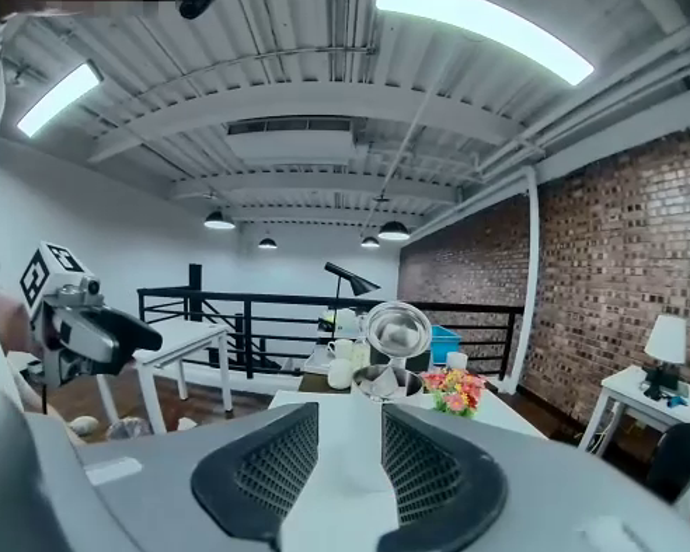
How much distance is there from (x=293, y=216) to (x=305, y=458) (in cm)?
554.5

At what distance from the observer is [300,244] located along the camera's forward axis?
5.295 metres

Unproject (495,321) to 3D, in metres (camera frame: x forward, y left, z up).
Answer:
(2.477, -2.059, -0.574)

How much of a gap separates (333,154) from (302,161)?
45.9 cm

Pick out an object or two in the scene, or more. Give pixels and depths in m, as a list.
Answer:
- teapot (382, 383): 0.354 m

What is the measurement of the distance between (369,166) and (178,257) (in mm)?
4300

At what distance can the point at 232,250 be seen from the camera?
16.884 feet

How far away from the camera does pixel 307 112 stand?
70.21 inches

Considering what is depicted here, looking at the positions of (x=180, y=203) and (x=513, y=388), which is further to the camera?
(x=180, y=203)

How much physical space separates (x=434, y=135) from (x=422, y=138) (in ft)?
0.484

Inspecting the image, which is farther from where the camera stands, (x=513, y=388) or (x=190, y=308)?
(x=190, y=308)

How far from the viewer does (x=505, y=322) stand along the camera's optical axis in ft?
7.497

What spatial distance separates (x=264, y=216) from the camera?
5.215m

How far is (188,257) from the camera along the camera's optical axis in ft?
14.078

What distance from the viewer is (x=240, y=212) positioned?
5.174 meters

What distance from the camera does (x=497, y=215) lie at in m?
2.654

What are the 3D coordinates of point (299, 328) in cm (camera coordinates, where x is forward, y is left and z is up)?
(416.3, 93.5, -106.3)

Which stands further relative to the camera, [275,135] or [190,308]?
[190,308]
